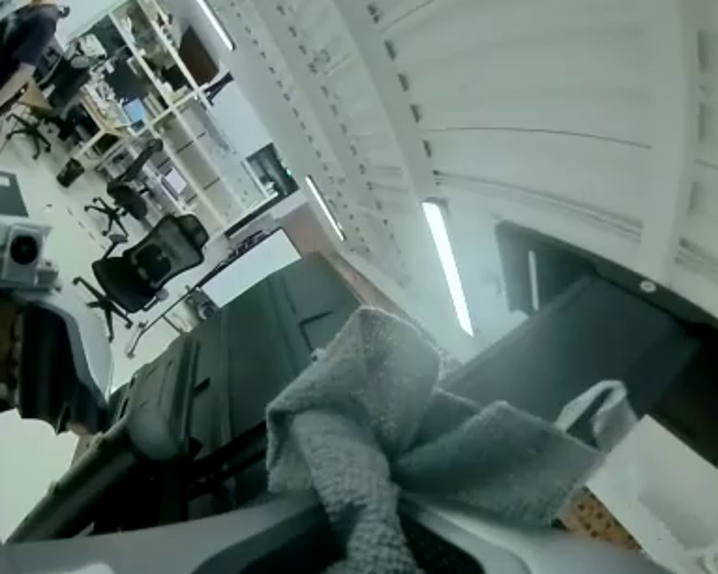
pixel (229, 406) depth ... 31.1 centimeters
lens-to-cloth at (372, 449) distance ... 8.9 centimeters
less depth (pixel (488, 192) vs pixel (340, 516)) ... Pixel (340, 516)
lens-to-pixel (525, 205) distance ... 153.4 centimeters
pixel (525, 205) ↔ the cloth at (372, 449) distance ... 182.6 centimeters
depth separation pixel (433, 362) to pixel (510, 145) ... 129.4 centimeters
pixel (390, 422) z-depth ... 9.9 centimeters
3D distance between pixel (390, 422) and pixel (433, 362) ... 2.9 centimeters
